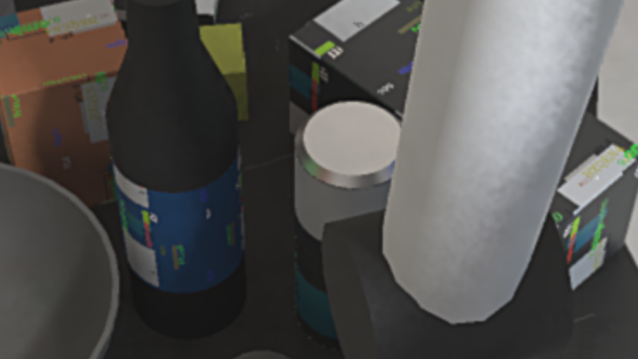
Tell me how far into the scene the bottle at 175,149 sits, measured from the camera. Approx. 66 centimeters
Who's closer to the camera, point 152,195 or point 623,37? Point 152,195
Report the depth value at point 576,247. Approx. 75 centimeters
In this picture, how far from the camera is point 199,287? Approx. 73 centimeters
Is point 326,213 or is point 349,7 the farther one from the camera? Point 349,7
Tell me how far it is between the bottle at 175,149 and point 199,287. Approx. 10 centimeters
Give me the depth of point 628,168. Approx. 74 centimeters
